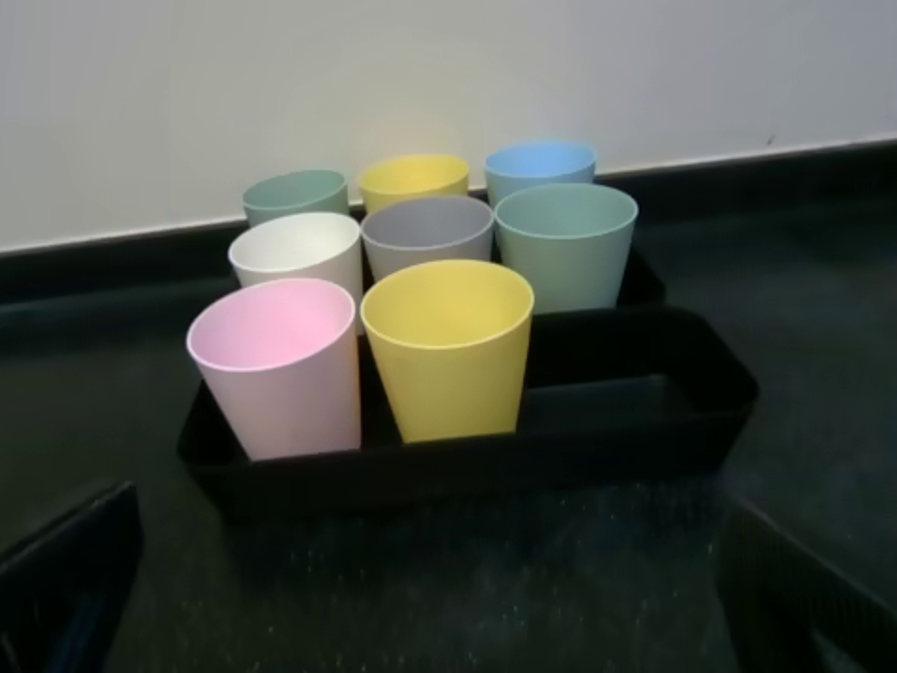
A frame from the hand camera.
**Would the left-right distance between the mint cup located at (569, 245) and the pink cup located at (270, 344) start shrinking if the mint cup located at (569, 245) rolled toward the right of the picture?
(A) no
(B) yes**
A

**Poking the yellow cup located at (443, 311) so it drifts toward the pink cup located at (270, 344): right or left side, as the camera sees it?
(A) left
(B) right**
B

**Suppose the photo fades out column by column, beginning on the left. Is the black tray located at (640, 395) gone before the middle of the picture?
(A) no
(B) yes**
A

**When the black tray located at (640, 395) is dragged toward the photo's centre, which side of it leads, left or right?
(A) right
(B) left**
B

